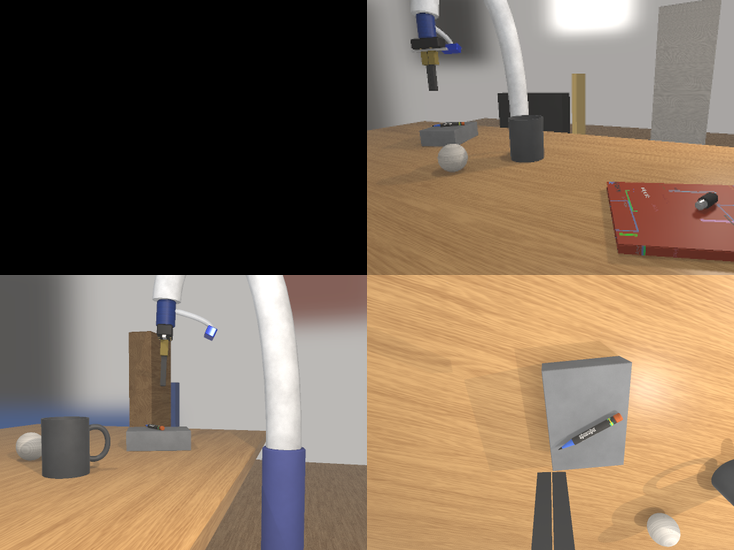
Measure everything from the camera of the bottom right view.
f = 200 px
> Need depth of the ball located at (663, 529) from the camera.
Around 36.3 centimetres.
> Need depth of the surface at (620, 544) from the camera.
Around 45.1 centimetres.
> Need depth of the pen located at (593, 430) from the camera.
Around 25.4 centimetres.
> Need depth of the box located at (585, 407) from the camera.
Around 25.1 centimetres.
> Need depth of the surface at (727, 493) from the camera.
Around 33.8 centimetres.
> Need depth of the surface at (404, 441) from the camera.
Around 32.1 centimetres.
